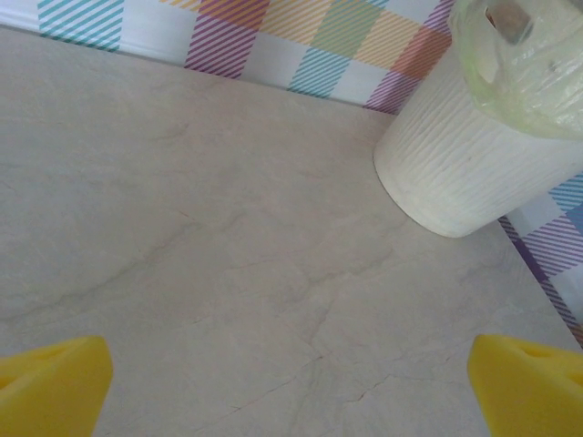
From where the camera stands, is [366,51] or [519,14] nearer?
[519,14]

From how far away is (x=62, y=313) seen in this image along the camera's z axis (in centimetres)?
27.3

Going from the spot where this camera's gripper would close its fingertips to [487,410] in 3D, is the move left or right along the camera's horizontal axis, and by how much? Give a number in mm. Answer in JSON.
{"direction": "right", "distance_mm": 49}

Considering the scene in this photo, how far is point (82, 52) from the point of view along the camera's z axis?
438mm

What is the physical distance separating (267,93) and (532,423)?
0.557 metres

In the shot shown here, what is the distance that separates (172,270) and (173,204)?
0.252ft

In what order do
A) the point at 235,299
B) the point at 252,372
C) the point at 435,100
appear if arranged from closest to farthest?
the point at 252,372 < the point at 235,299 < the point at 435,100

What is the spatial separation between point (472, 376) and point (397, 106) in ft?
2.312

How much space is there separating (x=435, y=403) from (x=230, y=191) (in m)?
0.323

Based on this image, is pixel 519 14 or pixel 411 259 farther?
pixel 411 259

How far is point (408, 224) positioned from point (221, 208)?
0.954 ft

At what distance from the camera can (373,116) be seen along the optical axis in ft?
2.244

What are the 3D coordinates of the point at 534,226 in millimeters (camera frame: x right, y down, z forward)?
(478, 13, 682)

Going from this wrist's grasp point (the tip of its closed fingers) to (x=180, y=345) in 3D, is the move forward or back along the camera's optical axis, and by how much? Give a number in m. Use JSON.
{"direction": "forward", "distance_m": 0.205}

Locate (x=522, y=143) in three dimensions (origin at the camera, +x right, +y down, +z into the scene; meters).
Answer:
(0.268, -0.087, 0.402)

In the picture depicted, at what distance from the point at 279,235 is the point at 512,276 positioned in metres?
0.424

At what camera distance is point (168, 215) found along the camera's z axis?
0.364m

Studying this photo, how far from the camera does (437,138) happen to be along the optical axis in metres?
0.469

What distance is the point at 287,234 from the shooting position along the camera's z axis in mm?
419

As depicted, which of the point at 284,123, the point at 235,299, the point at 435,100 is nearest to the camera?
the point at 235,299

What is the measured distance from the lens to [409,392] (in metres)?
0.369

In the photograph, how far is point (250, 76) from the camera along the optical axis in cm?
56.4

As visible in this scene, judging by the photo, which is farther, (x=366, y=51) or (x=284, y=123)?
(x=366, y=51)

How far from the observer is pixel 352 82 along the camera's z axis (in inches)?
25.04

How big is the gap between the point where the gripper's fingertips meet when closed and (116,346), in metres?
0.236

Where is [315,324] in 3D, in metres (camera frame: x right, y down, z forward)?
(0.030, 0.108, 0.367)

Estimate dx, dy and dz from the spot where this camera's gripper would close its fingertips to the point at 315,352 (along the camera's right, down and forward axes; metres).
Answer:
(0.028, 0.095, 0.256)
